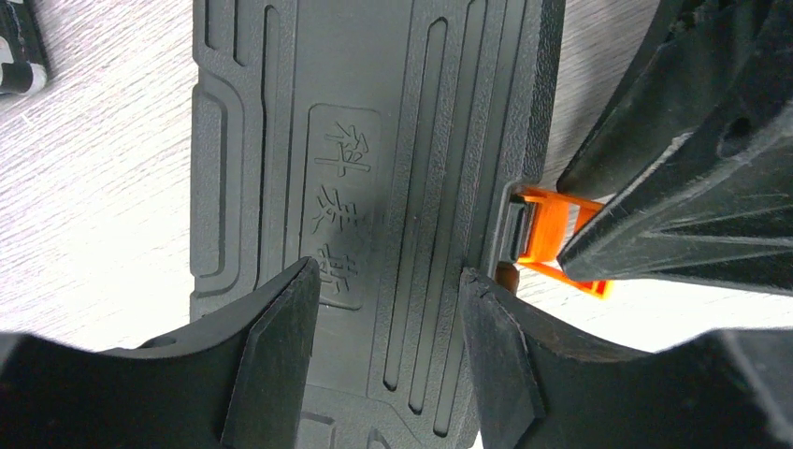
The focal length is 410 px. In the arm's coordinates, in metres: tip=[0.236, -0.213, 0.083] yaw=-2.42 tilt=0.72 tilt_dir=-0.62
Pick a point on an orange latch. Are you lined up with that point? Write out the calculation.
Orange latch: pixel (552, 203)
Spot straight below the gripper: (392, 268)
Error right in the image ≈ 0.062 m
Error up in the image ≈ 0.024 m
Image right, in the arm's axes = (cos(yaw), sin(yaw)) = (cos(-2.42), sin(-2.42)) = (-0.751, -0.661)
Image up, in the arm's axes = (-sin(yaw), cos(yaw)) = (0.661, -0.751)
Move = error right × image right + error up × image up = 0.062 × (-0.751, -0.661) + 0.024 × (0.661, -0.751) = (-0.031, -0.059) m
Target = tip + move = (0.236, -0.213) + (-0.031, -0.059) = (0.205, -0.272) m
Distance to move = √((-0.031)² + (-0.059)²) = 0.067 m
Lined up (within 0.02 m)? 0.067 ≥ 0.02, so no
